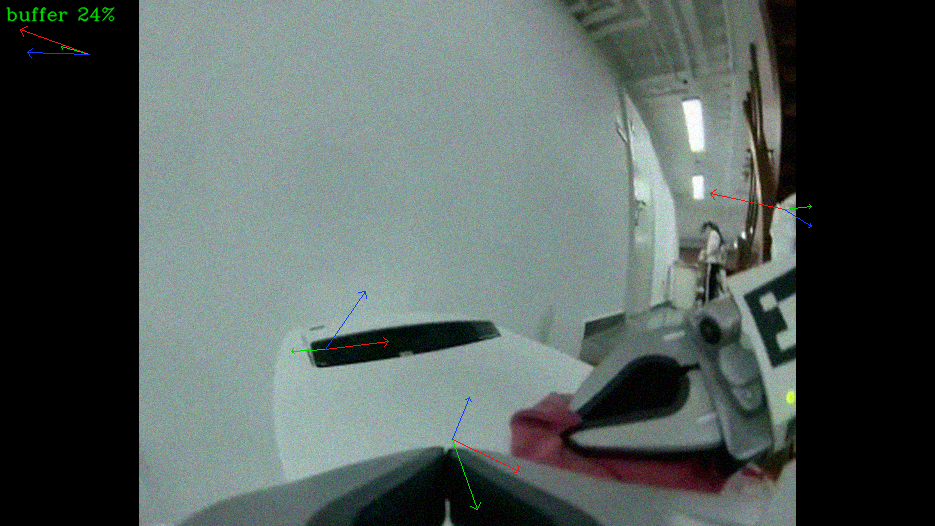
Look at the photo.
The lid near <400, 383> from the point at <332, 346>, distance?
92mm
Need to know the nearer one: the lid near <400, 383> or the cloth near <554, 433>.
the cloth
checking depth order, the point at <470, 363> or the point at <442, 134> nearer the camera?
the point at <470, 363>
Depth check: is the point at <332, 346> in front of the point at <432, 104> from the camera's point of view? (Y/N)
Y
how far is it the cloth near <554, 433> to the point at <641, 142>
3149mm
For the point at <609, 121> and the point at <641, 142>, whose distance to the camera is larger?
the point at <641, 142>
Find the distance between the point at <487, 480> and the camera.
63mm
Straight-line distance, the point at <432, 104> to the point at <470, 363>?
649mm
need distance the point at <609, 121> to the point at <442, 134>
1672mm
